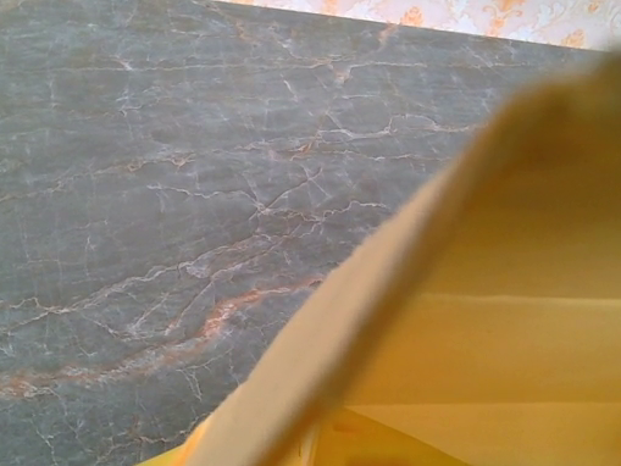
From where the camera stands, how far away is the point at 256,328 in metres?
0.194

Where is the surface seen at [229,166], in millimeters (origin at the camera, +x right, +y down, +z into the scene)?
(-43, -35, 254)

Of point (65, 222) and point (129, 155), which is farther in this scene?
point (129, 155)

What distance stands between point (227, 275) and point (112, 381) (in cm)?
6.3

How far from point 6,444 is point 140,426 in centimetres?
4.3

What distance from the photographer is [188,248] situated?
0.707ft

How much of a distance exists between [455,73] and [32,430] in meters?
0.329

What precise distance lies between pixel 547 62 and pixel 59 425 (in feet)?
1.308

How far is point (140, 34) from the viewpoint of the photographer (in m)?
0.325

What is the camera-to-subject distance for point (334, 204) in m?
0.247

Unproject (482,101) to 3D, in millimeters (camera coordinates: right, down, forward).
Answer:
(116, -88, 330)

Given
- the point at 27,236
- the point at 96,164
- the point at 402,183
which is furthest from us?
the point at 402,183

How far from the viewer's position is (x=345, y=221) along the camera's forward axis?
0.240m

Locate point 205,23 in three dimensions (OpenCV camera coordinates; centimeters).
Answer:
(-7.5, -15.0, 34.7)

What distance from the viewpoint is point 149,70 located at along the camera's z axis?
0.300 meters

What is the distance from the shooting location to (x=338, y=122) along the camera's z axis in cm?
29.1

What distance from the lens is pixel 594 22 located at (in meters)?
0.412

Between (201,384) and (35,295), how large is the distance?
78 millimetres

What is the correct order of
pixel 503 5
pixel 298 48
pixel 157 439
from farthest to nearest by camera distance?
pixel 503 5
pixel 298 48
pixel 157 439

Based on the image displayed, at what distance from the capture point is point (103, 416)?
0.163m

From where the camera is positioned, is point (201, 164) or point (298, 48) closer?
point (201, 164)

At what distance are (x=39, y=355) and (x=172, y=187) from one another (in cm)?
10.0

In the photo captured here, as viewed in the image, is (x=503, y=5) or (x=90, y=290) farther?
(x=503, y=5)
